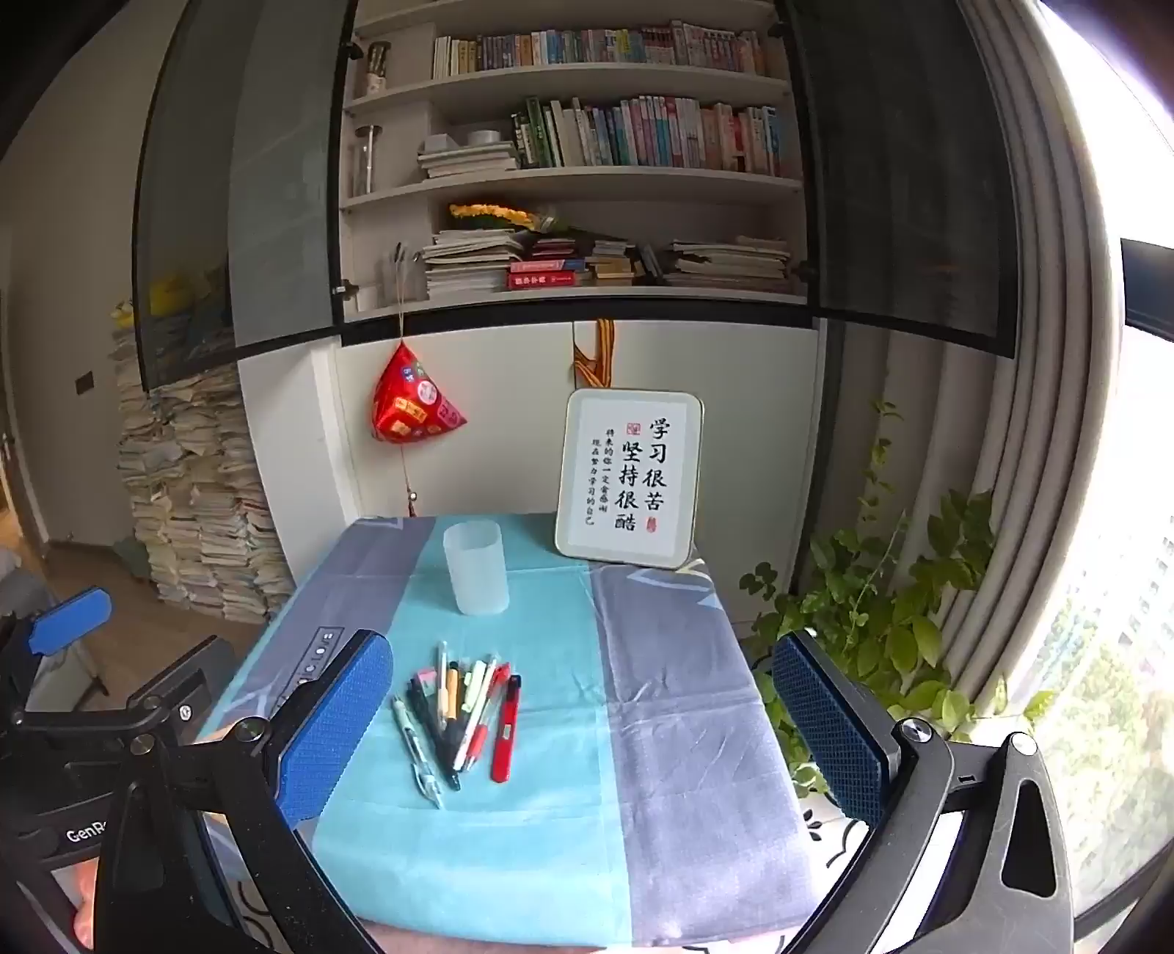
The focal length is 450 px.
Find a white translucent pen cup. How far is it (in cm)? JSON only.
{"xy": [475, 555], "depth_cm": 48.8}
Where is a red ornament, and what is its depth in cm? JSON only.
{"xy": [409, 409], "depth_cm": 77.4}
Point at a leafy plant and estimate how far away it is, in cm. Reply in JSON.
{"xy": [878, 630], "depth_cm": 57.6}
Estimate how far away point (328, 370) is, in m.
0.844
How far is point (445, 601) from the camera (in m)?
0.552
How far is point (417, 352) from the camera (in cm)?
84.5
